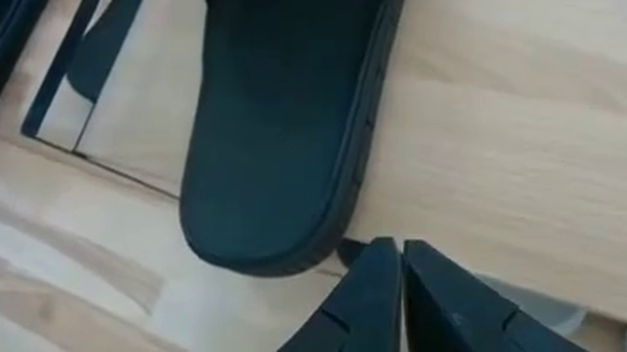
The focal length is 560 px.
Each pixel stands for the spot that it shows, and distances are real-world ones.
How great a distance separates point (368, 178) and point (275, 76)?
0.203ft

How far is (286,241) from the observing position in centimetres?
22.1

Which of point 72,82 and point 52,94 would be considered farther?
point 72,82

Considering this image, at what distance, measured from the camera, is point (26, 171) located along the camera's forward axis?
0.548m

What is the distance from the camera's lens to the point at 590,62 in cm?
21.4

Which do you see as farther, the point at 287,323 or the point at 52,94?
the point at 287,323

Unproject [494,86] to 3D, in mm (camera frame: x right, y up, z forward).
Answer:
(76, 38, 228)

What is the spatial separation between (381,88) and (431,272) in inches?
6.64

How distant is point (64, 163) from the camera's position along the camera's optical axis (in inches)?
20.90

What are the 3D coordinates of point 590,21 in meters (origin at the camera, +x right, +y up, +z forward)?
(0.114, 0.064, 0.219)

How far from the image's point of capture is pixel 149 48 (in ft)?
1.057

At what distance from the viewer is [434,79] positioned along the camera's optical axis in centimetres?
24.1

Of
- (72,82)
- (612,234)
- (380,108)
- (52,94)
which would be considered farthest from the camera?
(72,82)

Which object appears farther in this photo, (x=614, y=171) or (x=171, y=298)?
(x=171, y=298)

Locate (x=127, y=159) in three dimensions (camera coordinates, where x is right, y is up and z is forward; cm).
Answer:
(-9.8, 0.9, 30.4)

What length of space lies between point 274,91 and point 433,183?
0.265ft

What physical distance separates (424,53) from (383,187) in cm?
6.4

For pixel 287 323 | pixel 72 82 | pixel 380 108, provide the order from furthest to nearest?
pixel 72 82, pixel 287 323, pixel 380 108

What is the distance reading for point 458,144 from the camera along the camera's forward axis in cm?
22.8

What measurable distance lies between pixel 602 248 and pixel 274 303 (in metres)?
0.254

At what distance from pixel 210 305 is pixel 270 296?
1.96 inches

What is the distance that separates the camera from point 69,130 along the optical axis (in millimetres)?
542

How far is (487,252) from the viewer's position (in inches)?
8.38
